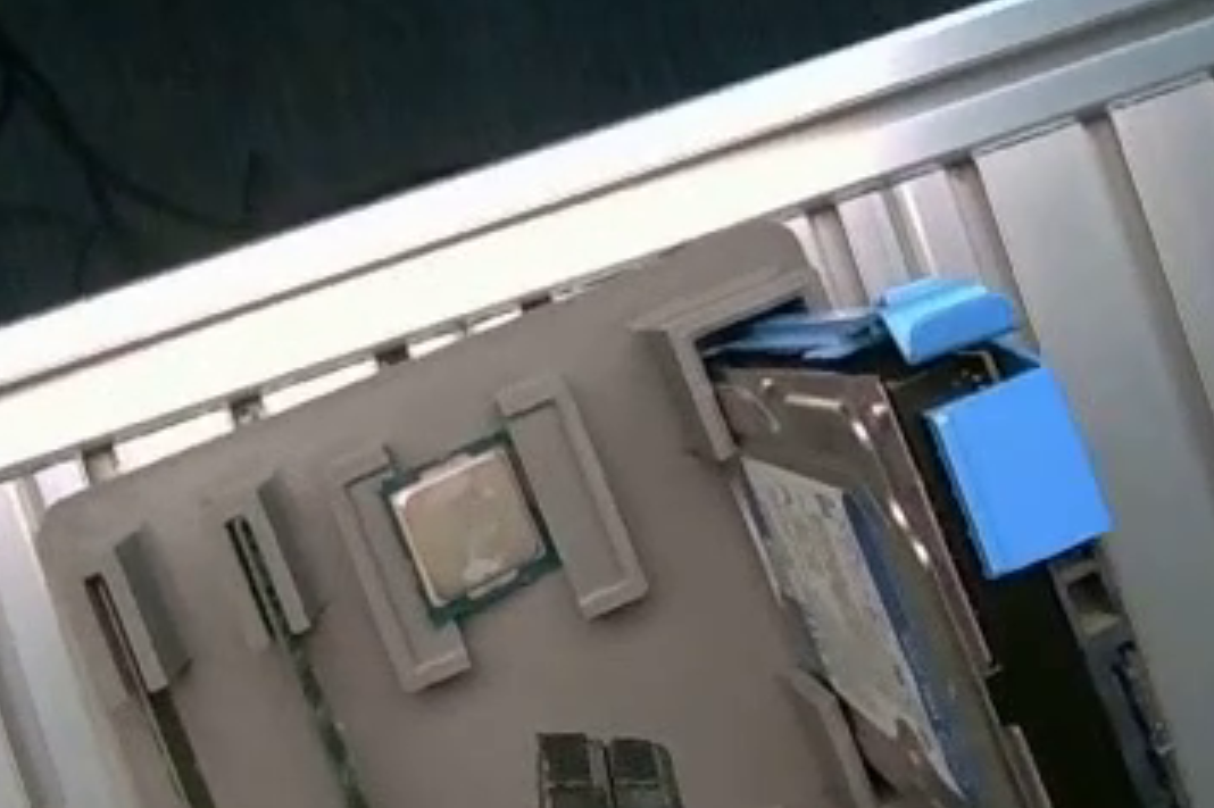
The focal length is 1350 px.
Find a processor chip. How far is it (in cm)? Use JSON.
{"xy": [465, 513], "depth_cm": 33.3}
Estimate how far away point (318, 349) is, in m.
0.351
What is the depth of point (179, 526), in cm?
33.9
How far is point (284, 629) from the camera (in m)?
0.314
